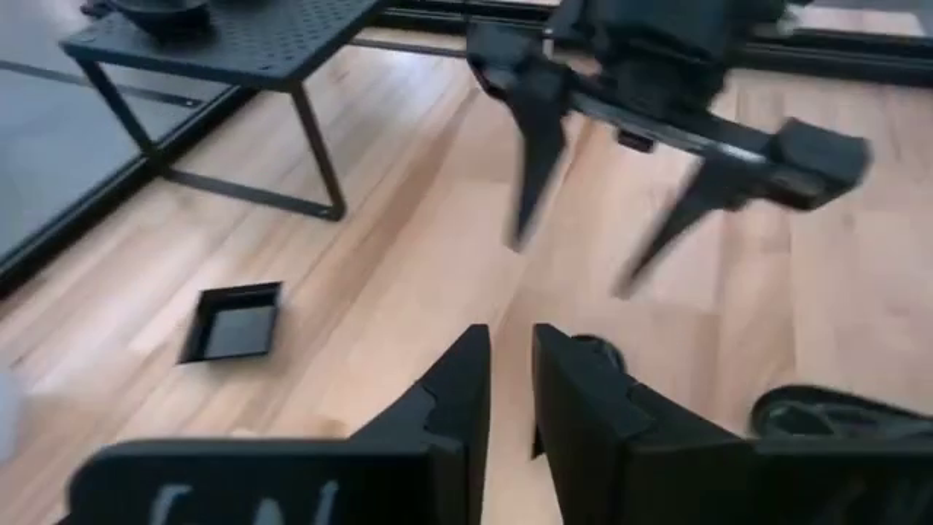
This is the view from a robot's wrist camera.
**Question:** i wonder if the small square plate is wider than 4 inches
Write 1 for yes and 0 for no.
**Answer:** 0

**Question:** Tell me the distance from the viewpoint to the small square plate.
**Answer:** about 13.4 inches

